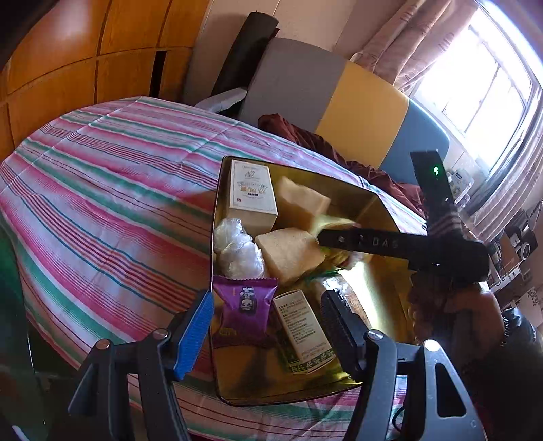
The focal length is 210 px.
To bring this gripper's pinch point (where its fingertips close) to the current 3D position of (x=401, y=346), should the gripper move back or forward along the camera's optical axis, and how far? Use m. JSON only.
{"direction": "back", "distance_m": 0.067}

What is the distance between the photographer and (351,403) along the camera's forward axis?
14.9 centimetres

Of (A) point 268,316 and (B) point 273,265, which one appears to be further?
(B) point 273,265

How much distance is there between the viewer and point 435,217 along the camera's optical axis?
12.1 cm

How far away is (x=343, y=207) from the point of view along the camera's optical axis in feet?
1.16

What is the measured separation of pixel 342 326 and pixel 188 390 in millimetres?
139

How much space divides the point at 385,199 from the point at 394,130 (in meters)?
0.63

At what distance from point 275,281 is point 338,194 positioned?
8.82 inches

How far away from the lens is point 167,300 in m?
0.17

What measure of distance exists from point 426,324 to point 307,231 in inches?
6.32

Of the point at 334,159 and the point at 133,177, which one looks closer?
the point at 133,177

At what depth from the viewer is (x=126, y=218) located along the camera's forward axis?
0.21 meters

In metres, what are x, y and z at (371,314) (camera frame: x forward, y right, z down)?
(0.231, 0.134, 0.100)

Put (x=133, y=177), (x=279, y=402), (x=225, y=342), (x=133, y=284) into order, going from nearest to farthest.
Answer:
(x=279, y=402)
(x=225, y=342)
(x=133, y=284)
(x=133, y=177)

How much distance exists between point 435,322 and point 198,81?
1482 mm

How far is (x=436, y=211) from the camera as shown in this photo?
4.76 inches

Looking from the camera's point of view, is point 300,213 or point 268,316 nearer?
point 268,316

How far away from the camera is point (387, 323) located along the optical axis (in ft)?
0.75

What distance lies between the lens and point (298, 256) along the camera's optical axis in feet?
0.66

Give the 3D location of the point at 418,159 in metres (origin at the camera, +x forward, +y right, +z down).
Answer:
(0.133, 0.129, -0.065)

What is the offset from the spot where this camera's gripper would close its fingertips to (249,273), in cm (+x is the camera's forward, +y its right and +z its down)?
(4.8, -1.4, -0.3)

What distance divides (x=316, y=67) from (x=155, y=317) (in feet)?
3.47

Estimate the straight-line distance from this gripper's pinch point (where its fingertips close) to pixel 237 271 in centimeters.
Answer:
5.5

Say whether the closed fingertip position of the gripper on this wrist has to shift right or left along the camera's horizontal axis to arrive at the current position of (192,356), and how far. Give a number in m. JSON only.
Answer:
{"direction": "left", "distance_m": 0.030}

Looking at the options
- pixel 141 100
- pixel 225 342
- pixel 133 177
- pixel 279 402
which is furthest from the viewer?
pixel 141 100

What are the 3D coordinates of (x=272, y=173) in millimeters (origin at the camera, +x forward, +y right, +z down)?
(288, 8, -90)

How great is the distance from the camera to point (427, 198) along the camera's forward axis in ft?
0.42
